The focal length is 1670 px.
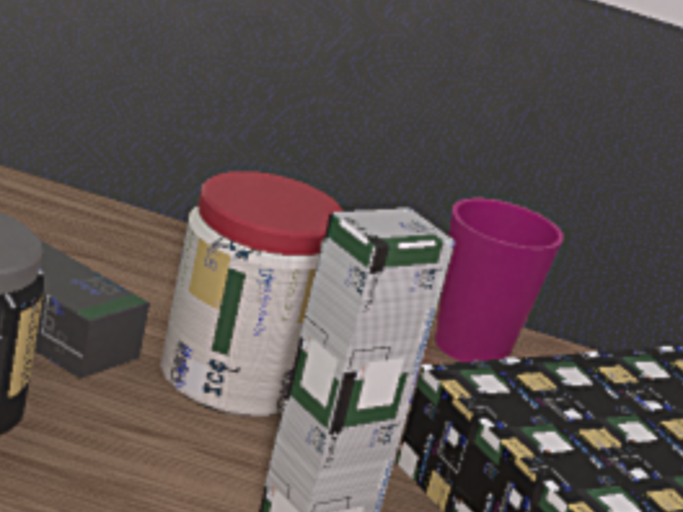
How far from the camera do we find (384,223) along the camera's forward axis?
0.765 m

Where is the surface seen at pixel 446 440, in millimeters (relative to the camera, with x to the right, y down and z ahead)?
(57, 101, 909)

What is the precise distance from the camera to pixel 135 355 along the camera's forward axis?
99.3 centimetres

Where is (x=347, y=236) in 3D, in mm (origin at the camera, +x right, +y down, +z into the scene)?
(3, -9, 754)

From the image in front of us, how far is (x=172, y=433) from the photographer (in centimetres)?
92.9

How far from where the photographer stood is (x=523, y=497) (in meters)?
0.851

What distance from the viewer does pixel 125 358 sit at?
986 millimetres

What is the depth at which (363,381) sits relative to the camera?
775mm

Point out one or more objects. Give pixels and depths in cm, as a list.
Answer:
- cup [492, 277]: 105.4 cm
- box [619, 479]: 85.5 cm
- jar [244, 290]: 92.3 cm

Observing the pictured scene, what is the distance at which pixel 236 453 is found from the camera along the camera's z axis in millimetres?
924

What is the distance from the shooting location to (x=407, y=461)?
0.941 metres
